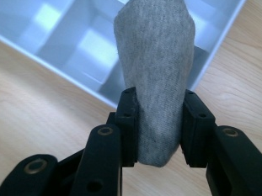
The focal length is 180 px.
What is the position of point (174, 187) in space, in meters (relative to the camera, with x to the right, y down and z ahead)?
(0.048, 0.099, 0.201)

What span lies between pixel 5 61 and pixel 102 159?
219 millimetres

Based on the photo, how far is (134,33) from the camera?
8.5 cm

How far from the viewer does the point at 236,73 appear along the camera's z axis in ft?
0.676

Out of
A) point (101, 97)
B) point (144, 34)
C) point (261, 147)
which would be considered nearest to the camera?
point (144, 34)

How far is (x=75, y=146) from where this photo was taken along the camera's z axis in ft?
0.685

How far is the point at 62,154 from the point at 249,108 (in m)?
0.221

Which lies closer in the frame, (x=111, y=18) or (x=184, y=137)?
(x=184, y=137)

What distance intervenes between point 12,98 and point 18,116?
0.071ft

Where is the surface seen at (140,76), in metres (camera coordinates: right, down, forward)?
(0.005, -0.010, 0.086)

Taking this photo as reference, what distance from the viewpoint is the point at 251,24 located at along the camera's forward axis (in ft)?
0.687

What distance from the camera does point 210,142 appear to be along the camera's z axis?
0.243 feet

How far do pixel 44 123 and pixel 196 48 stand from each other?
179mm

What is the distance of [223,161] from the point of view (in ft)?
0.194

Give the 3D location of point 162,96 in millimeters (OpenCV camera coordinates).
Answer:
(14, -1, 82)

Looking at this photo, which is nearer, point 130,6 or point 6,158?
point 130,6

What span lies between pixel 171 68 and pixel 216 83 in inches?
5.93

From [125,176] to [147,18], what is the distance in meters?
0.175

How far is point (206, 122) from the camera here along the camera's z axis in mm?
73

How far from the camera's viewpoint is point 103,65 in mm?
210

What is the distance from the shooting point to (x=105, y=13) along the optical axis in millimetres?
201

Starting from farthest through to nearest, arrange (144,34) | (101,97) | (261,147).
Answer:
1. (261,147)
2. (101,97)
3. (144,34)
